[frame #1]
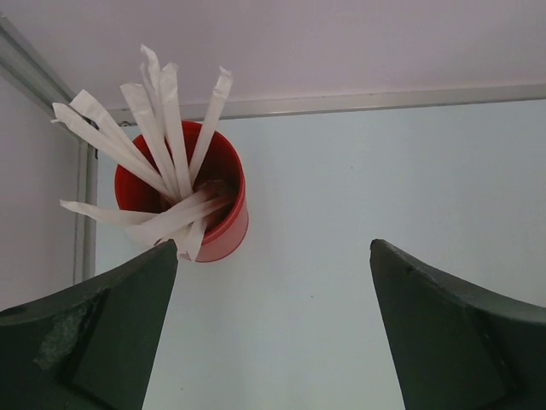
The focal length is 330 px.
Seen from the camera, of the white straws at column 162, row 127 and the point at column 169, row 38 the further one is the point at column 169, row 38.
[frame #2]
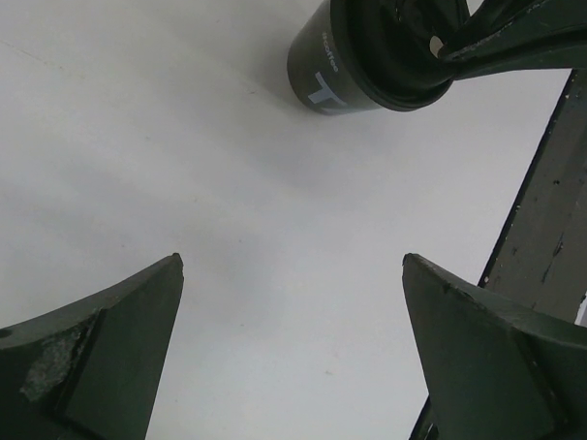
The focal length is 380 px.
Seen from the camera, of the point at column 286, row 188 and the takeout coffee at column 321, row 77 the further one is the point at column 286, row 188.
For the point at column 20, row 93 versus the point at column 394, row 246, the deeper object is the point at column 394, row 246.
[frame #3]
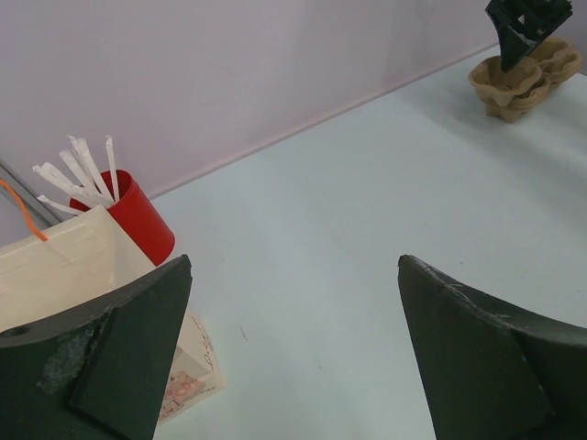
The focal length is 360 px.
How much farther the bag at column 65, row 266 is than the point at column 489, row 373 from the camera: 0.291 meters.
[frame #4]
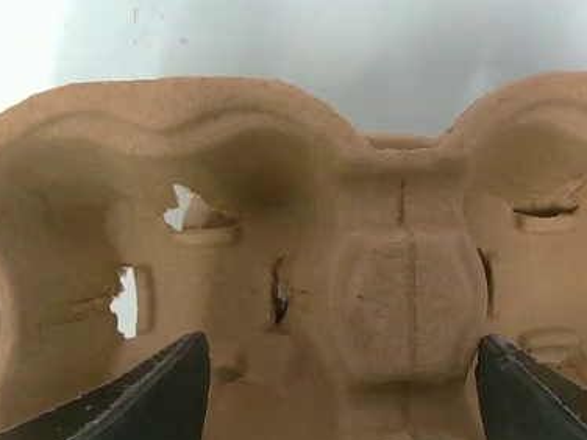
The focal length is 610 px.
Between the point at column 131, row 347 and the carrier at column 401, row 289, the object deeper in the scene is the point at column 131, row 347.
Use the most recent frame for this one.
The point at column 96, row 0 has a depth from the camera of 0.241 meters.
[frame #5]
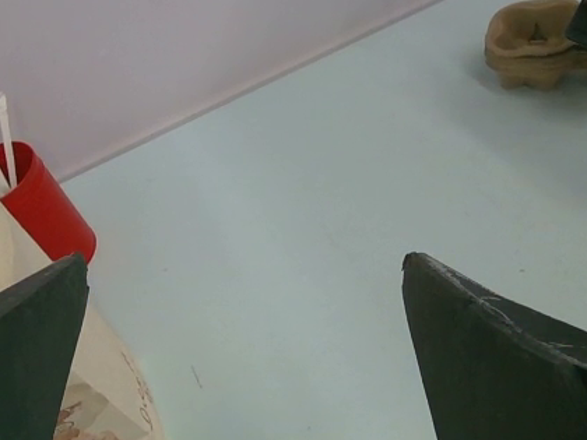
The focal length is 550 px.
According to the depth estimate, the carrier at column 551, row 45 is 0.644 meters from the camera.
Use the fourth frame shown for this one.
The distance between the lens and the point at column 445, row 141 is 0.133 meters.
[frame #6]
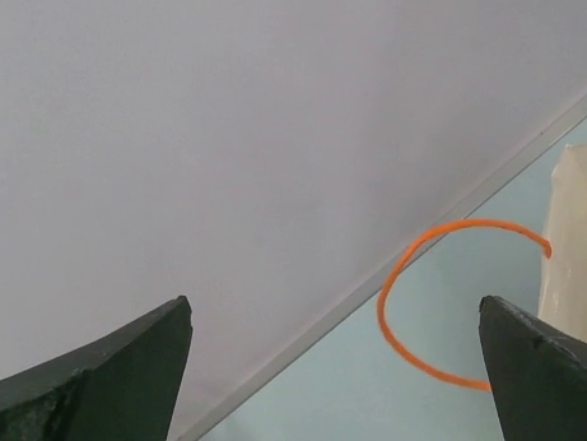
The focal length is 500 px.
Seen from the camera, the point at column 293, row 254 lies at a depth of 0.573 meters.
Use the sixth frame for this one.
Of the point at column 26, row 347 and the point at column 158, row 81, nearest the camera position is the point at column 158, row 81.
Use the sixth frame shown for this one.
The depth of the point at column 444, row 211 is 0.611 meters.
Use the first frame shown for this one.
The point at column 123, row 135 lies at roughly 0.253 meters from the camera.
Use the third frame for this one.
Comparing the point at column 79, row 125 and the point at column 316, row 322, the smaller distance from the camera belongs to the point at column 316, row 322.
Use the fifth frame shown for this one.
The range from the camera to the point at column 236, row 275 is 0.608 meters.
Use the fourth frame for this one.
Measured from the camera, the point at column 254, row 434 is 0.150 meters away.
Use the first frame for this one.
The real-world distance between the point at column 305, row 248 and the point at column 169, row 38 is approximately 0.275 meters.
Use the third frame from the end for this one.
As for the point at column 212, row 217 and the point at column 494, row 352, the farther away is the point at column 212, row 217.
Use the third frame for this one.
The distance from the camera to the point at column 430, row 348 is 0.114 meters.
